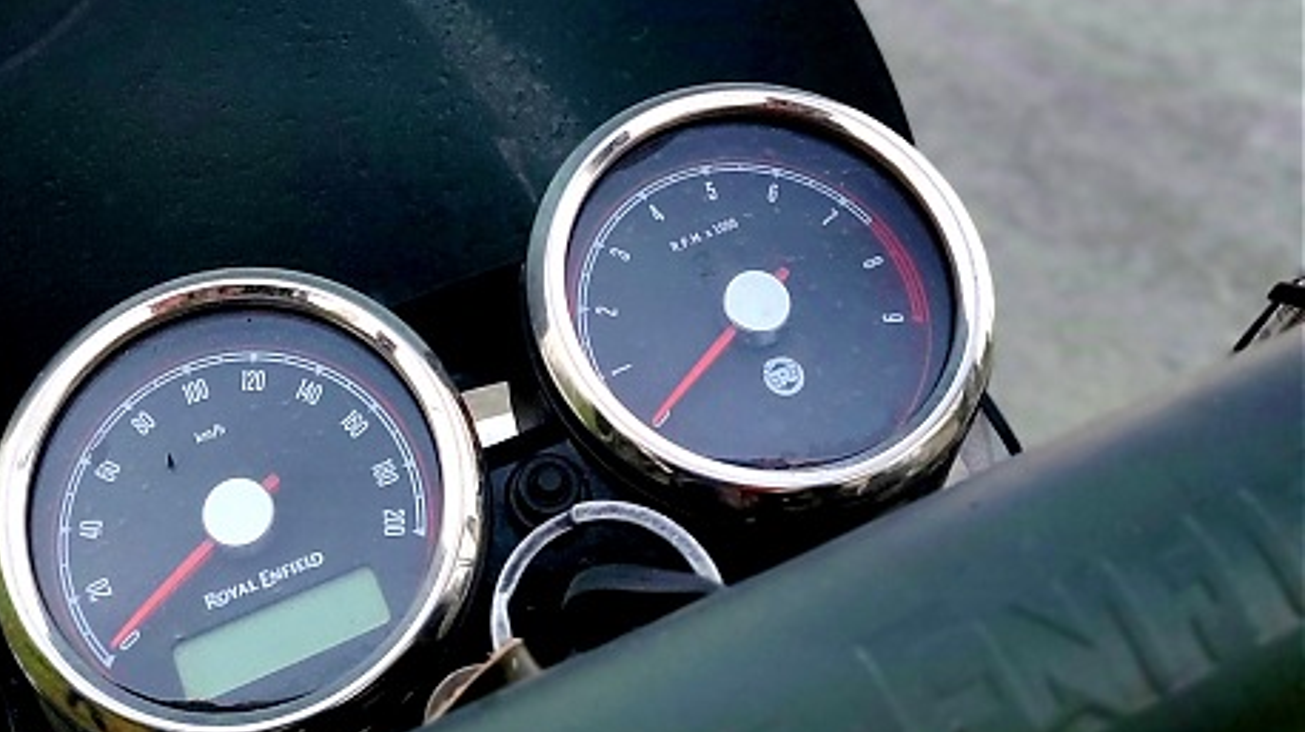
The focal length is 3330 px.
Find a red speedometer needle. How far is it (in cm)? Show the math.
Location: (172, 582)
Opposite edges: (112, 645), (277, 479)
Size in pixels = √((277 − 112)² + (645 − 479)²) = 234 px
Physical size ≈ 4.2 cm
Distance = focal length × physical size ÷ size in pixels = 3330 × 4.2 ÷ 234 = 59.8 cm
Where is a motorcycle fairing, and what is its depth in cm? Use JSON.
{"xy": [300, 101], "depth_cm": 67.0}
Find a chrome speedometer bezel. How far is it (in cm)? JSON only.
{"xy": [263, 724], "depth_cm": 55.4}
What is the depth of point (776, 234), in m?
0.634
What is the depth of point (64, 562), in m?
0.590
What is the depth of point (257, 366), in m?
0.610
